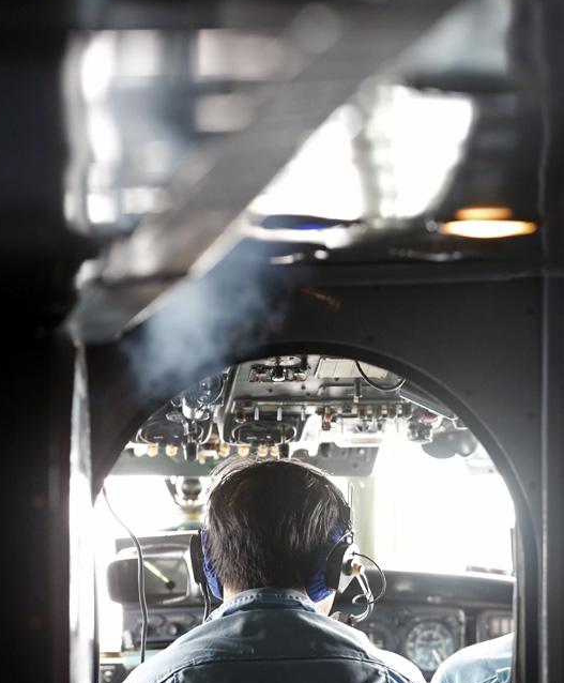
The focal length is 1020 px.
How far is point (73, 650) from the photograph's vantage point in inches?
75.3

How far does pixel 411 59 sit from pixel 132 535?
74.2 inches

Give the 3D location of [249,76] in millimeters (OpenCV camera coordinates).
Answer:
(-37, -303, 1164)

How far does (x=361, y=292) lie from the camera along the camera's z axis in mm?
2178

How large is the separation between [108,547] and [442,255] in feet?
15.4

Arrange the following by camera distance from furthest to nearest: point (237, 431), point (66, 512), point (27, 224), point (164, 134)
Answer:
point (237, 431) > point (66, 512) > point (27, 224) > point (164, 134)

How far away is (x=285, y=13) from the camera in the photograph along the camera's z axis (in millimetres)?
1078

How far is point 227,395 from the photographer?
369 centimetres

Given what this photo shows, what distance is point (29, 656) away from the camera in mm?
1818

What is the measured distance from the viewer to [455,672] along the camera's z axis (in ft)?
10.5

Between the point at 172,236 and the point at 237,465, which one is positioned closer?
the point at 172,236

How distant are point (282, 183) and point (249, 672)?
1.23 m

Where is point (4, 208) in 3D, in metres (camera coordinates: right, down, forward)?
(-0.41, -0.20, 1.52)

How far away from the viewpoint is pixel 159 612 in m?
5.55

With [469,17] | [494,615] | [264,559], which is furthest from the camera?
[494,615]

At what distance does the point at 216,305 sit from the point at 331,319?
249 mm

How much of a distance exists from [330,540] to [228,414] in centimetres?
141

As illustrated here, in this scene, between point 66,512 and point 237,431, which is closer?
point 66,512

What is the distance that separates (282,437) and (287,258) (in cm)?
240

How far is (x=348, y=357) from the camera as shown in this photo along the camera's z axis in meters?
2.21

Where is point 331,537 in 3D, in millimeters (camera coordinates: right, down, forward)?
(127, 508, 2633)

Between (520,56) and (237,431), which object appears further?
(237,431)

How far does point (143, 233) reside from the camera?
4.47 feet
